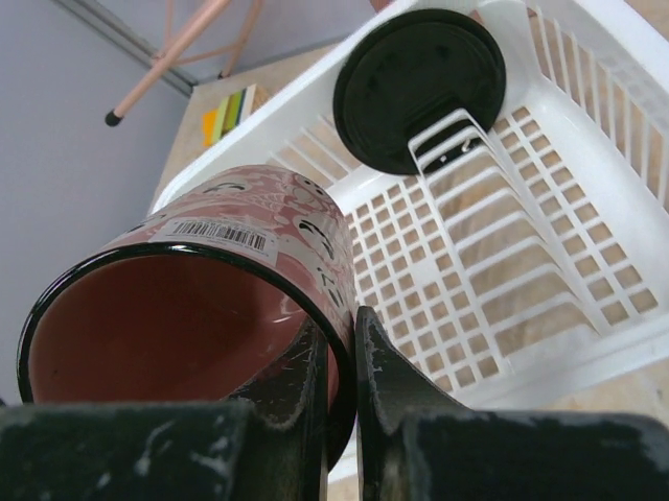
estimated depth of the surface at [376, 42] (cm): 35.8
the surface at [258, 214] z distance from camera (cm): 13.5
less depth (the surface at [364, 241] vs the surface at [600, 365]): surface at [600, 365]
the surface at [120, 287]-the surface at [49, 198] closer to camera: surface at [120, 287]
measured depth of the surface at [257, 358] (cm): 18.4
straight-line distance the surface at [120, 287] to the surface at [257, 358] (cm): 6.3
